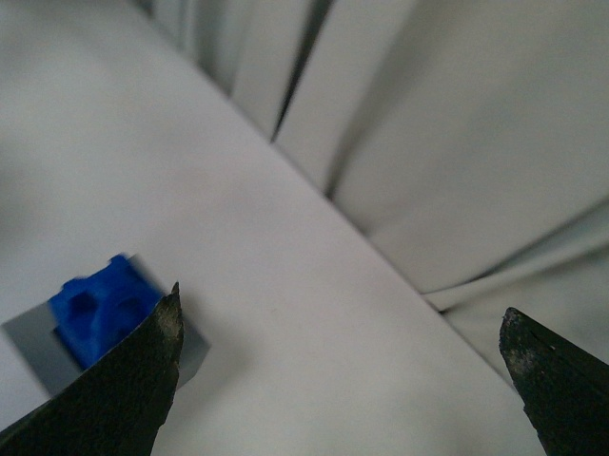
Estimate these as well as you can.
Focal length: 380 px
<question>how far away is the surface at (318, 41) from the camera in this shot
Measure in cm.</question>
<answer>38.7</answer>
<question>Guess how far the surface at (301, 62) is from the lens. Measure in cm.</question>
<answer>43.0</answer>
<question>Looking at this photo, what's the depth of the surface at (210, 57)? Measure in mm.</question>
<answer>548</answer>
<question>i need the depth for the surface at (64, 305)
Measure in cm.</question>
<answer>19.8</answer>
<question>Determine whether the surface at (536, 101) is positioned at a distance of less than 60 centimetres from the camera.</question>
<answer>Yes</answer>
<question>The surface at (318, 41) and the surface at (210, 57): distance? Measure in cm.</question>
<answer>22.8</answer>
